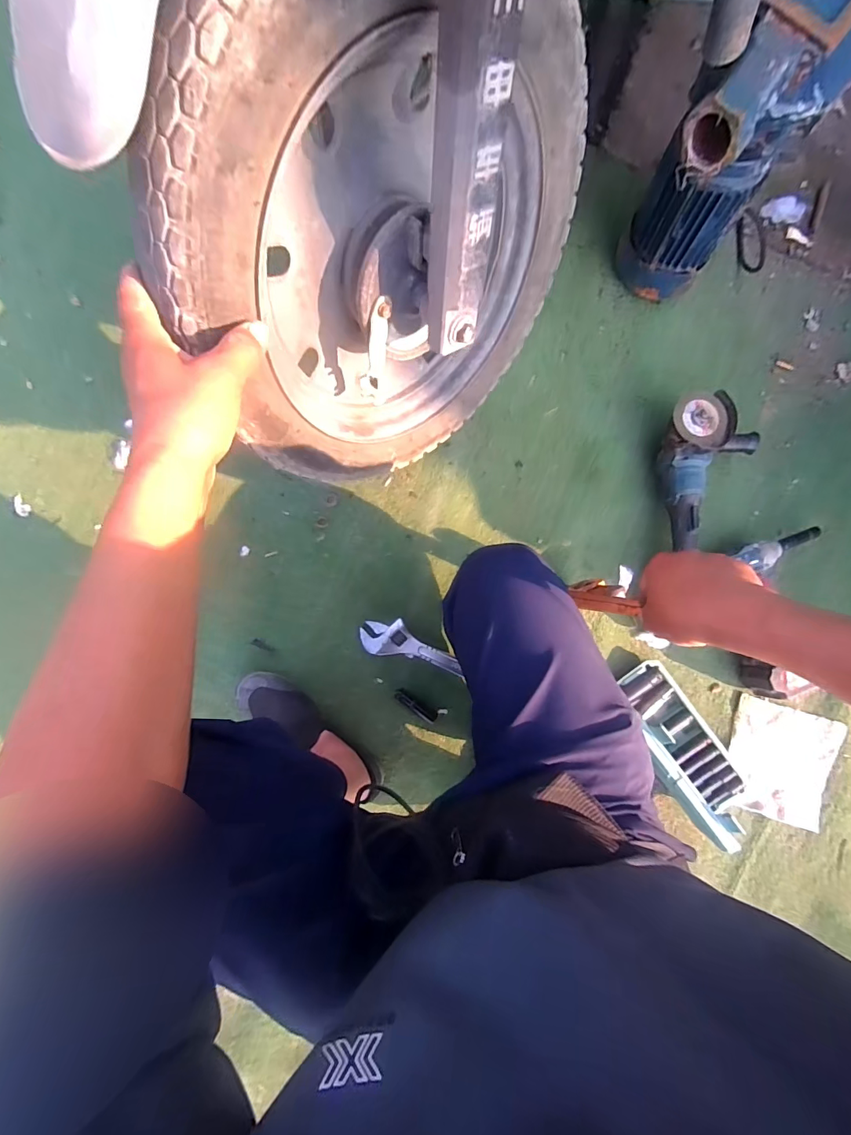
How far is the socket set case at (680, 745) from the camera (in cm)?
72.8
